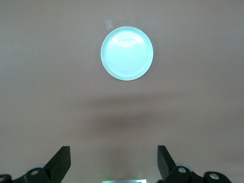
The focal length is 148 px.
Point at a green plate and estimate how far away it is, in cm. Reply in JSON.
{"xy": [127, 53], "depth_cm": 53.0}
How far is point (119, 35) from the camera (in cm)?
51.8
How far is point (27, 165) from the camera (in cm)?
64.2
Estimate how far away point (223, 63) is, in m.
0.534
